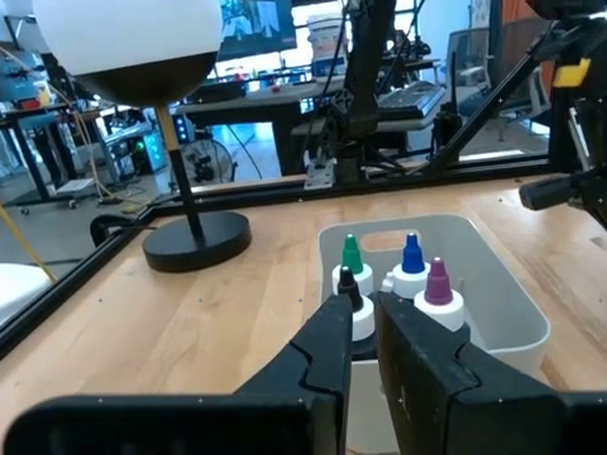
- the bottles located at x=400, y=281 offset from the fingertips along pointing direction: 6 inches
